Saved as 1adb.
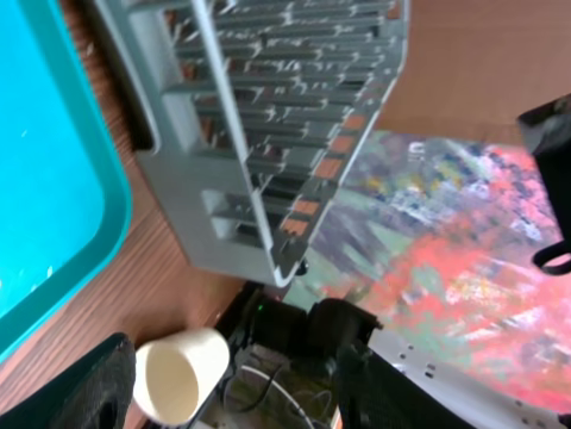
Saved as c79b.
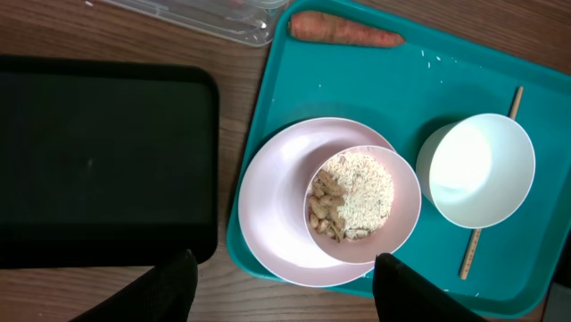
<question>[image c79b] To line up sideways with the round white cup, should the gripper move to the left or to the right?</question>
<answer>Right.</answer>
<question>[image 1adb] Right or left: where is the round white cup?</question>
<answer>Left.</answer>
